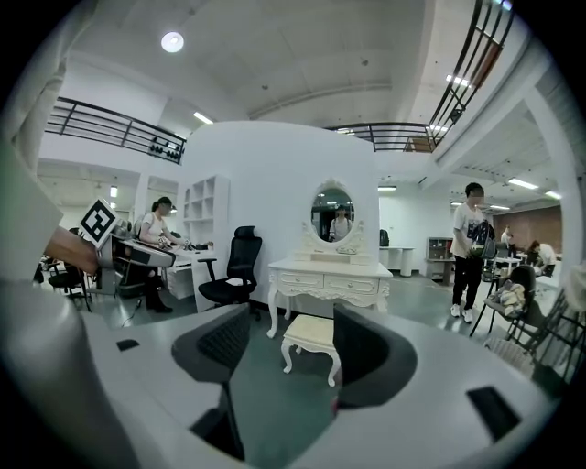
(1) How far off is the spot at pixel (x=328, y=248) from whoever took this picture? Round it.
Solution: 1.4m
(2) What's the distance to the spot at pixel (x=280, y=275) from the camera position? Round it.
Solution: 1.1m
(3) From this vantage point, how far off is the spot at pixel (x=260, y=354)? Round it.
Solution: 1.0m
